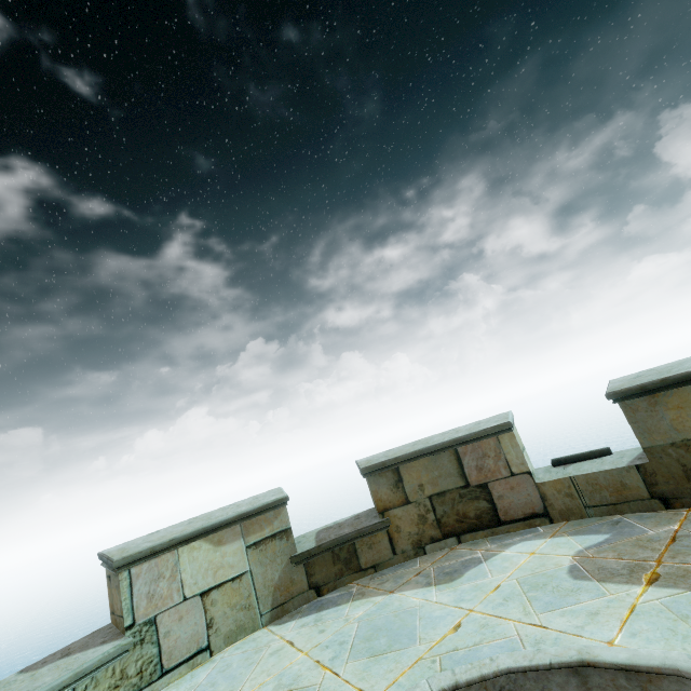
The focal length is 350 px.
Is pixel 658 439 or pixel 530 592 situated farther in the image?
pixel 658 439

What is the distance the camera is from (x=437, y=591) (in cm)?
392

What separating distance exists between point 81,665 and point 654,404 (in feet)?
22.1

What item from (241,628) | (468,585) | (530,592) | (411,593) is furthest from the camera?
(241,628)

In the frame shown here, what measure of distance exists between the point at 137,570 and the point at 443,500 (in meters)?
4.10

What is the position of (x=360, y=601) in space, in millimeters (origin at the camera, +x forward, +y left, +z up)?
(4289, -181, -3183)

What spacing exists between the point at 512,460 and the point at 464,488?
0.81 meters

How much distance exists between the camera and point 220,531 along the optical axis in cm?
468

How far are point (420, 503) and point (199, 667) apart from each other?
133 inches

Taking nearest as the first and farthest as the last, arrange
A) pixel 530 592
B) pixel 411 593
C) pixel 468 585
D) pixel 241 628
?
pixel 530 592 < pixel 468 585 < pixel 411 593 < pixel 241 628

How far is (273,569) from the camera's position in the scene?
475cm

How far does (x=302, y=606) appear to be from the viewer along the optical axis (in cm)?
472

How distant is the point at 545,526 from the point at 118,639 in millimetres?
5321

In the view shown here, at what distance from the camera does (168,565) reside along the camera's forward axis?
13.9ft

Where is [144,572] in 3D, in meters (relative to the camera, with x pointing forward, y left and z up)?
(4.06, 2.37, -2.67)

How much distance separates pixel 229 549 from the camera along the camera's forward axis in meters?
4.64

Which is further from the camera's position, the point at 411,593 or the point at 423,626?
the point at 411,593

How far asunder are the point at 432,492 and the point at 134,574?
158 inches

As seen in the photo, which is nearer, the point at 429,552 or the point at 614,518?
the point at 614,518

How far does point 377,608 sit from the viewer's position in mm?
3982

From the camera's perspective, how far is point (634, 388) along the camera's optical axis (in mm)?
4129

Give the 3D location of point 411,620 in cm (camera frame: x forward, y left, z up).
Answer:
(350, -67, -279)

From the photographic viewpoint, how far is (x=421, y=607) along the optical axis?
369 cm
